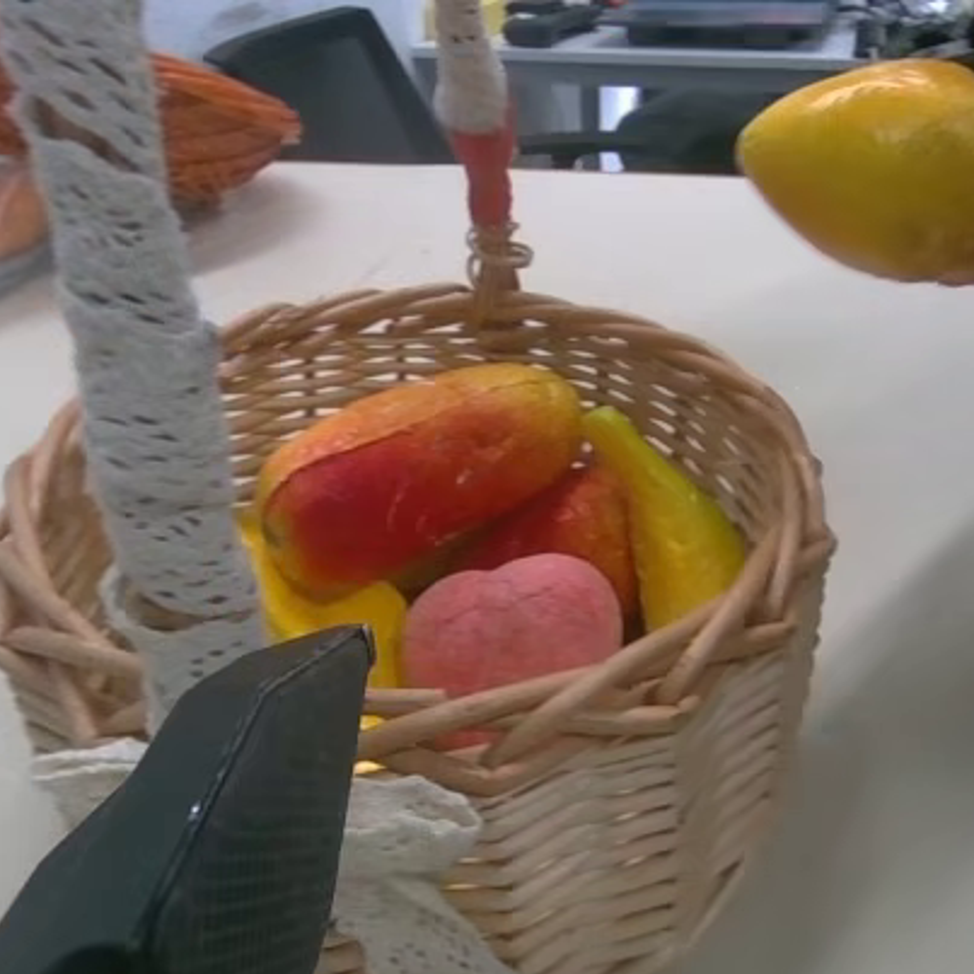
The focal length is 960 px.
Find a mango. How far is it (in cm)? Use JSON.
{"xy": [414, 465], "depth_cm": 24.7}
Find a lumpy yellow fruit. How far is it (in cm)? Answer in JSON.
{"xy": [924, 175], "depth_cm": 20.5}
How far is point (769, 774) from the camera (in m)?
0.210
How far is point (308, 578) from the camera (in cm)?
25.2
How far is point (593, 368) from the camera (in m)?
0.301
